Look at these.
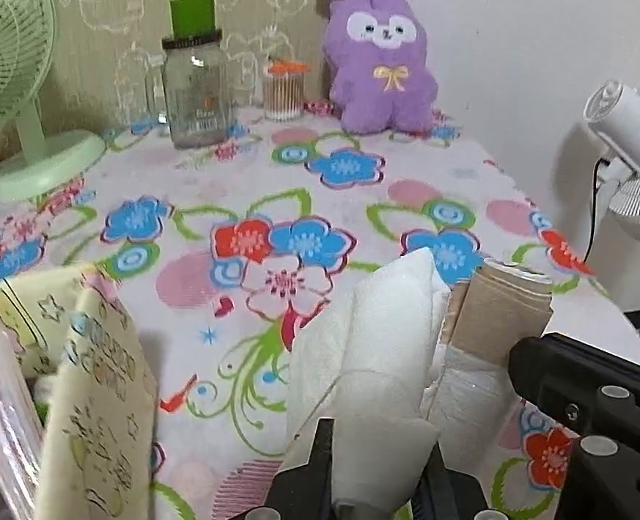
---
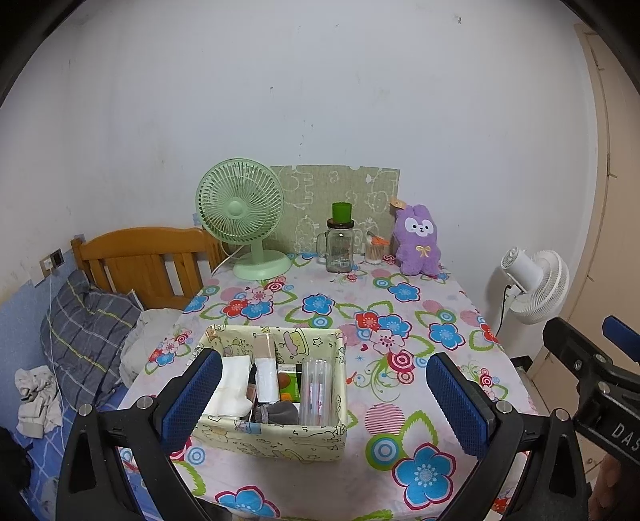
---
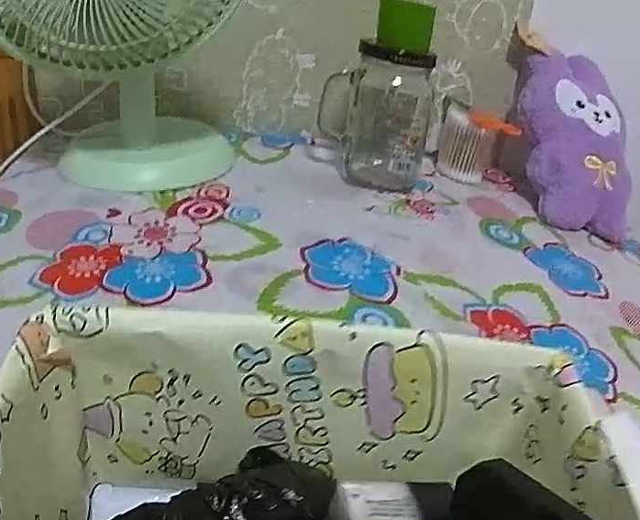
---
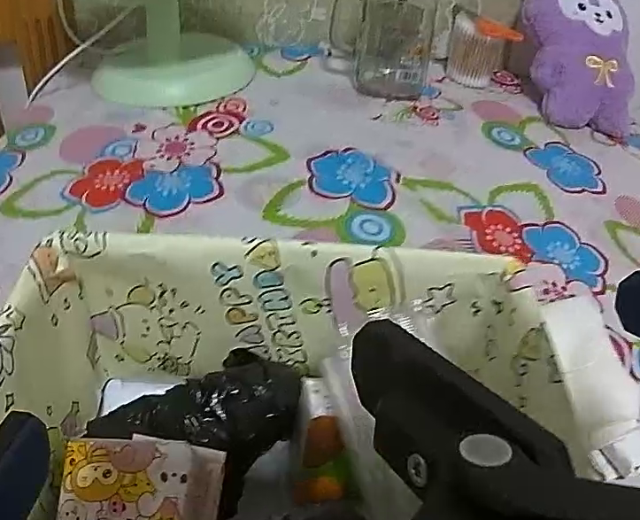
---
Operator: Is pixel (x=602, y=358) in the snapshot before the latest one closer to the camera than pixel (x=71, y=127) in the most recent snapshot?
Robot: yes
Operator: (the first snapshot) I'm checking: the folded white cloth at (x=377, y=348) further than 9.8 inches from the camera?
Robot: no
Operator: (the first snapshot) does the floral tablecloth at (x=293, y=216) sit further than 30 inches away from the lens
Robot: no
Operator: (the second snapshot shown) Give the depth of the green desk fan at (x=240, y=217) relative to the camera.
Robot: 20.6 inches
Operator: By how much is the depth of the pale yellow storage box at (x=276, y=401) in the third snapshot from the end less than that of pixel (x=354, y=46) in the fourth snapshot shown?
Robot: 11.3 inches
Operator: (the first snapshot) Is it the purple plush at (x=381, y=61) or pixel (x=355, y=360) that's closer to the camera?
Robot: pixel (x=355, y=360)
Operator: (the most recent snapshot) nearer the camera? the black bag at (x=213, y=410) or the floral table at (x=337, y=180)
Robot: the black bag
